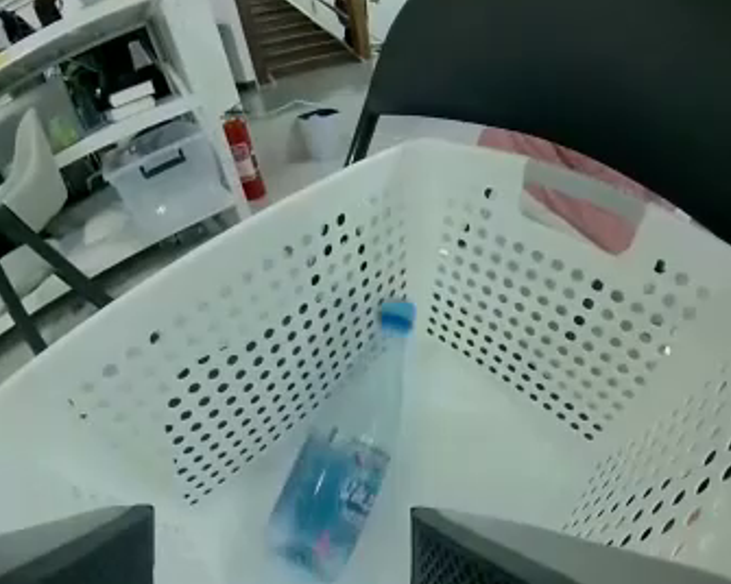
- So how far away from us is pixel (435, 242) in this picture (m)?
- Around 0.30 meters.
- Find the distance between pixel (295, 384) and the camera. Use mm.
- About 257 millimeters from the camera.
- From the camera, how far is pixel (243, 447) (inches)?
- About 9 inches from the camera.
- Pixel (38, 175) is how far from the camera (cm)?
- Looks like 55 centimeters.
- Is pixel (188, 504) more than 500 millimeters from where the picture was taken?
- No.
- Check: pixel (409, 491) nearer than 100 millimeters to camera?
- No.
